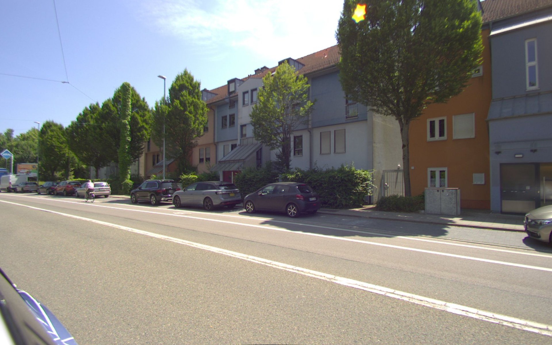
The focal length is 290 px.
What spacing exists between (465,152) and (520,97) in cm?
331

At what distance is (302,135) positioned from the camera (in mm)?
21123

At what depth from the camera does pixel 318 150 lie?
20129mm

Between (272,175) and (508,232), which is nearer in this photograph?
(508,232)

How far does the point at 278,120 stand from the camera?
60.5 ft

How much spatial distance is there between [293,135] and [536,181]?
1392 cm

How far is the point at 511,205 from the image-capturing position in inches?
463

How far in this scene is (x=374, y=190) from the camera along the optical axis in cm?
1727

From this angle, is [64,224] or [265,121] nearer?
[64,224]

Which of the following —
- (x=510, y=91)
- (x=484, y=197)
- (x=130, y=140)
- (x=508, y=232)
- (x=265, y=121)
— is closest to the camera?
(x=508, y=232)

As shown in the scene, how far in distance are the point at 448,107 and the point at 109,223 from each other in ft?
55.4

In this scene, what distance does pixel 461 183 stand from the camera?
591 inches

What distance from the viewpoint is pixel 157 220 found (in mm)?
10648

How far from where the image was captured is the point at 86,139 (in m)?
34.6

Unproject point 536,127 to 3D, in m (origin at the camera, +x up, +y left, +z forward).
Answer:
(1.67, -10.37, 11.25)

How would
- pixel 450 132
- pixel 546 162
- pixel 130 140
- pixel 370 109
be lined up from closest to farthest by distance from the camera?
1. pixel 546 162
2. pixel 450 132
3. pixel 370 109
4. pixel 130 140

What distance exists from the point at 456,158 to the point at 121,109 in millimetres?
30795

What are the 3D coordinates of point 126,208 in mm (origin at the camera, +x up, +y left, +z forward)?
(-2230, 9134, 18080)

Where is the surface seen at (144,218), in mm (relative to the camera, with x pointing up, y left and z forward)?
(-1814, 5093, 11449)

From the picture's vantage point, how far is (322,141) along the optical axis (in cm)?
2001

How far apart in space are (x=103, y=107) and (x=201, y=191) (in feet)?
93.1

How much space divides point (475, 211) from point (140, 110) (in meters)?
32.5
